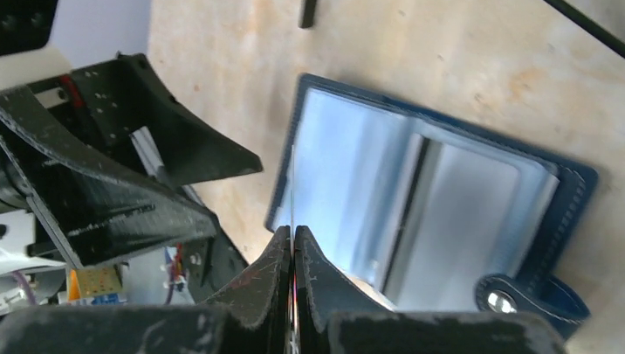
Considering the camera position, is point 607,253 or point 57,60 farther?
point 57,60

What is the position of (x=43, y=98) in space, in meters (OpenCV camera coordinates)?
(-0.153, -0.045, 0.209)

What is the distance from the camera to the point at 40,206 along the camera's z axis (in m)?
0.19

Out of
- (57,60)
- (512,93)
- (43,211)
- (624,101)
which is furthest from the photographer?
(57,60)

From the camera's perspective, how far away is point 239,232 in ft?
1.18

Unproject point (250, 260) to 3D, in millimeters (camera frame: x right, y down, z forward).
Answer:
(-58, 77, 345)

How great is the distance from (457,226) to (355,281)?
79 mm

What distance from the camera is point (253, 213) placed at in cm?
33.5

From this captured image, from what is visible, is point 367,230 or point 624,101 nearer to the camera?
point 624,101

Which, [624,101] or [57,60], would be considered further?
[57,60]

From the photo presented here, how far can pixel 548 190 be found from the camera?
0.13m

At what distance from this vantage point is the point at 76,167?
0.585ft

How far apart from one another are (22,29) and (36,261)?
0.27 m

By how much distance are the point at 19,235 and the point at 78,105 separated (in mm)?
235

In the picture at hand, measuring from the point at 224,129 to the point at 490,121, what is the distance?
0.884 feet

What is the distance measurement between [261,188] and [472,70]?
20.1 cm

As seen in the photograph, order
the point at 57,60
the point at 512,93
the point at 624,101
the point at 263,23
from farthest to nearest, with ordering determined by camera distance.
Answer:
the point at 263,23
the point at 57,60
the point at 512,93
the point at 624,101

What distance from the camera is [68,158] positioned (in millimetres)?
178

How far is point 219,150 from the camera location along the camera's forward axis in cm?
26.5

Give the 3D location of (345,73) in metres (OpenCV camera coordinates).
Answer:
(0.020, -0.063, 0.233)

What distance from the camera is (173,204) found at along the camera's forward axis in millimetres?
192

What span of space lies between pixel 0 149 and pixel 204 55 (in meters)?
0.23

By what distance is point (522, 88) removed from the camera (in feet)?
0.50
